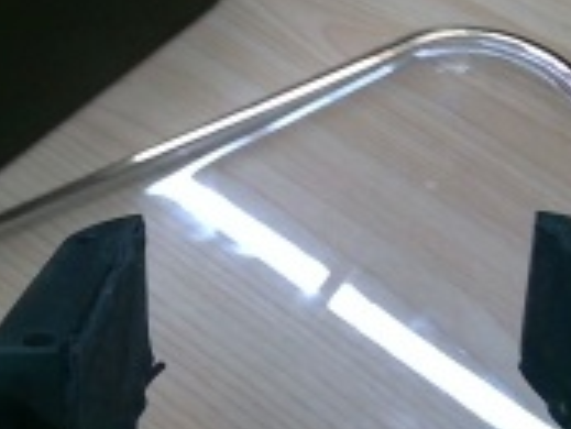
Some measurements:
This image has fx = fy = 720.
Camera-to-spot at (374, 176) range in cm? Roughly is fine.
About 21 cm.
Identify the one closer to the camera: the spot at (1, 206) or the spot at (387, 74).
The spot at (1, 206).
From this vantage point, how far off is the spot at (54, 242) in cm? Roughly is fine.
About 19 cm.
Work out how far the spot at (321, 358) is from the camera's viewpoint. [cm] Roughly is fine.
About 18 cm.
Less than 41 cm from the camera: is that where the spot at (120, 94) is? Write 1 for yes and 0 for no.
1
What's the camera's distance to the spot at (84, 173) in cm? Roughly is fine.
About 21 cm.
